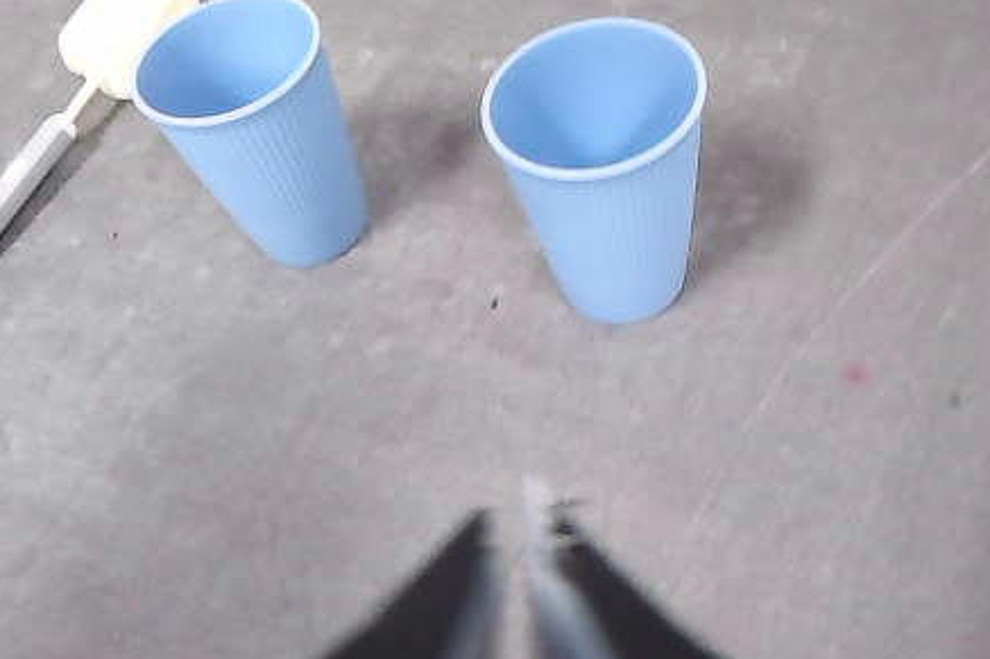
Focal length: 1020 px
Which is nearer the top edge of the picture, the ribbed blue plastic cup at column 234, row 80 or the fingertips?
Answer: the ribbed blue plastic cup at column 234, row 80
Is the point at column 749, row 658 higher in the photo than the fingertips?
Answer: no
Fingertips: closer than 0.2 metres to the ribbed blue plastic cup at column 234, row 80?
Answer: no
